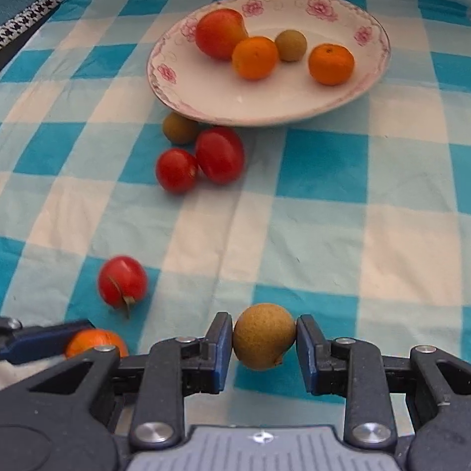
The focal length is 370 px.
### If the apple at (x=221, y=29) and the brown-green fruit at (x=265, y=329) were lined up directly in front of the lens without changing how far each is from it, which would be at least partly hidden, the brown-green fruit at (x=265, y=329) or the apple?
The apple.

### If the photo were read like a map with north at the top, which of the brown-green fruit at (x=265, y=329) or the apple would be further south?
The brown-green fruit.

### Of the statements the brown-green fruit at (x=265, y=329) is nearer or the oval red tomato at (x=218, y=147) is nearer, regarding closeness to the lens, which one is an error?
The oval red tomato is nearer.

